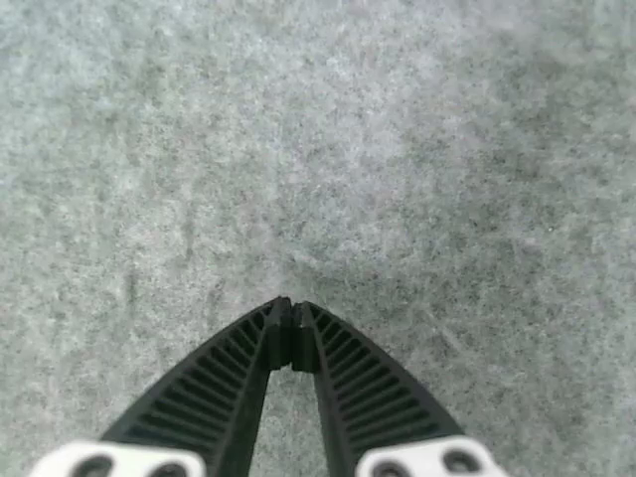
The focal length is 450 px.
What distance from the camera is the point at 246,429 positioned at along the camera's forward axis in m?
0.091

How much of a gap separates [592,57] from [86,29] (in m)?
0.168

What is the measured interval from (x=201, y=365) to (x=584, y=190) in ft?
0.414

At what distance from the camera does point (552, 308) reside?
5.48 inches

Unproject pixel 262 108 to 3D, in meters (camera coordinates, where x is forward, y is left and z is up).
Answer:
(0.146, 0.021, 0.043)

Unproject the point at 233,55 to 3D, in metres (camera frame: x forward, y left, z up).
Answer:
(0.148, 0.031, 0.061)

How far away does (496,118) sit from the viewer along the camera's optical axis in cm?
14.6

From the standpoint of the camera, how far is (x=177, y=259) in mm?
140

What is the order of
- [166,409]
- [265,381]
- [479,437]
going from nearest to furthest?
[166,409], [265,381], [479,437]

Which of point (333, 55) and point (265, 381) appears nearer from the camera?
point (265, 381)

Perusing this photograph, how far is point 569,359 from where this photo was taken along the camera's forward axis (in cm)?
13.7

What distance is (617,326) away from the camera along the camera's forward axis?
0.139 meters

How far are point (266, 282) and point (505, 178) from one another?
8.3cm

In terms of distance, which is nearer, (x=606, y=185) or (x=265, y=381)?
(x=265, y=381)

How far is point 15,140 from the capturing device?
0.144m

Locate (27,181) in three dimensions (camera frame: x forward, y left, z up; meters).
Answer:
(0.142, 0.095, 0.018)

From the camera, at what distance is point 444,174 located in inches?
5.67

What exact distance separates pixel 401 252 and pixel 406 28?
0.075m

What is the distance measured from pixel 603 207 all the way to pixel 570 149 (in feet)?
0.069

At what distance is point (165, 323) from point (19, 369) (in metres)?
0.046

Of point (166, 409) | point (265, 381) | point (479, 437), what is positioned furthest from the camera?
point (479, 437)

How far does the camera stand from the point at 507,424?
5.31 inches

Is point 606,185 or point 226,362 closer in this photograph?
point 226,362
